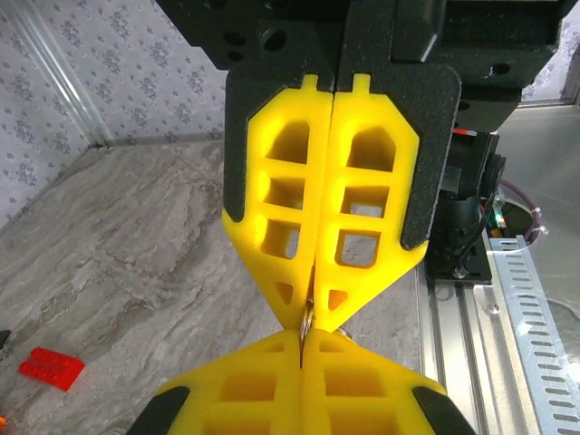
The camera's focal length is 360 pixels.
Does the end effector have to travel left to line up with the red block?
(A) Yes
(B) No
(A) Yes
In gripper-forward terms, how far away is the red block from the tips?
(A) 212 millimetres
(B) 118 millimetres
(C) 380 millimetres
(A) 212 millimetres
